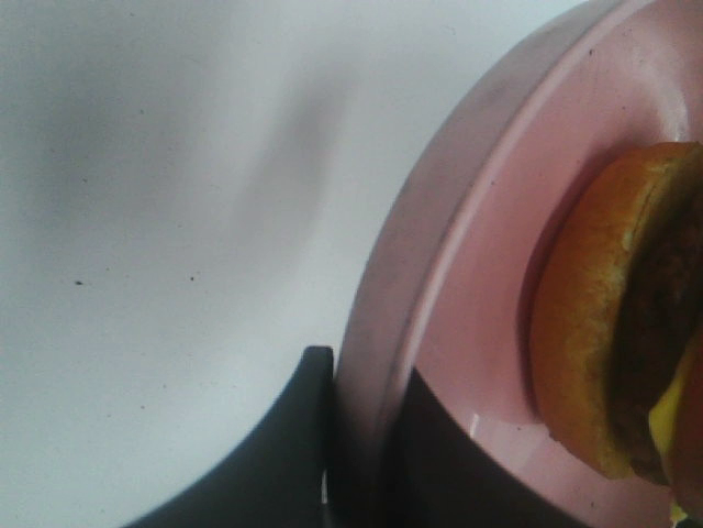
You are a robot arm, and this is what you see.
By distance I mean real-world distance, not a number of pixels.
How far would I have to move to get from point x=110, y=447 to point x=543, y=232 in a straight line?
17.0 centimetres

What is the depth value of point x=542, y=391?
14.6 centimetres

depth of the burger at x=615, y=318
13.1 centimetres

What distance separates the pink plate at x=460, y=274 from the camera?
12.8 centimetres

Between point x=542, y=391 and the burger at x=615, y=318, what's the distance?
2.9 centimetres

